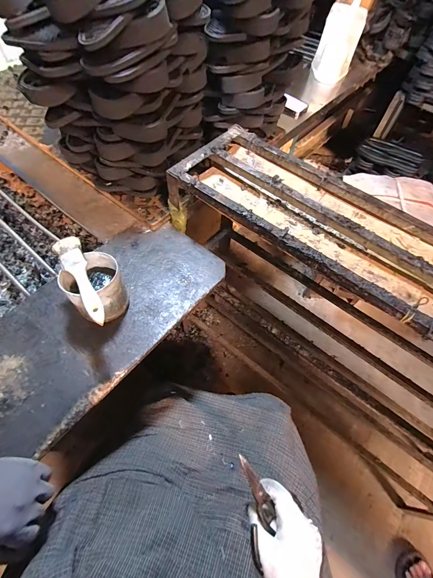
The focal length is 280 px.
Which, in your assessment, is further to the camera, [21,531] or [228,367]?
[228,367]

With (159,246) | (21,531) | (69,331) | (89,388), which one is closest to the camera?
(21,531)

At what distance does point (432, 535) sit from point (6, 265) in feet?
5.18

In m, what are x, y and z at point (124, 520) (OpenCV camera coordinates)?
(-0.135, 0.339, 0.413)

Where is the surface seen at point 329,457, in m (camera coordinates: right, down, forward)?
(0.433, 0.649, 1.084)

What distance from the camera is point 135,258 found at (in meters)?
0.59

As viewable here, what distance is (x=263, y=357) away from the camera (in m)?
1.25

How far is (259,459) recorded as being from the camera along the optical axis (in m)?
0.52

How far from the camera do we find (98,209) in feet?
2.25

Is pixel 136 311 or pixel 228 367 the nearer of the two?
pixel 136 311

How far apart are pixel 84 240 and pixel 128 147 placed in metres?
0.31

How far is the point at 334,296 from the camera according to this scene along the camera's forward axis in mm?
791

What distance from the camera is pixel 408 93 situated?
1.38 meters

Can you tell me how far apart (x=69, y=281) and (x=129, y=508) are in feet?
1.21

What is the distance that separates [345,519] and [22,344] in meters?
1.20

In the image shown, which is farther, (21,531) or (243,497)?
(243,497)

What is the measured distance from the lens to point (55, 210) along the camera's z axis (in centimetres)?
81.9

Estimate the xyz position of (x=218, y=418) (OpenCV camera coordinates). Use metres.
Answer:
(0.004, 0.280, 0.608)

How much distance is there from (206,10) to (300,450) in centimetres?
83.7

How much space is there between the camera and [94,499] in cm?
43.3

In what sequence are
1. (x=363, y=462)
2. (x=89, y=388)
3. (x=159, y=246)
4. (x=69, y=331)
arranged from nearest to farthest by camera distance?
(x=89, y=388), (x=69, y=331), (x=159, y=246), (x=363, y=462)

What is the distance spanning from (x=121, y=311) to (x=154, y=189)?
12.59 inches

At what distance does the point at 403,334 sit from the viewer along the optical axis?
1310 mm
